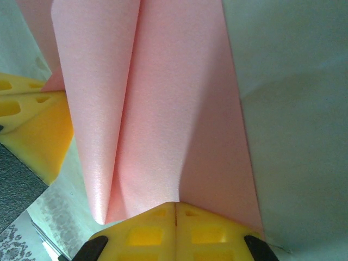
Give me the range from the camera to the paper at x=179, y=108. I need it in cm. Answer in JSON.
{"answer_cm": 7.0}
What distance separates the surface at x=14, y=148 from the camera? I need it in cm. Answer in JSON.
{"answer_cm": 7.3}
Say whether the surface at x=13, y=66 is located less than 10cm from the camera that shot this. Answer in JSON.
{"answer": false}
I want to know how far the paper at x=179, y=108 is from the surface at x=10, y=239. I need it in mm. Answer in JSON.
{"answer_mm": 709}
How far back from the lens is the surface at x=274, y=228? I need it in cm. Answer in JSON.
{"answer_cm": 6.5}
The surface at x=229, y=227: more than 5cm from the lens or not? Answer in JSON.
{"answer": true}
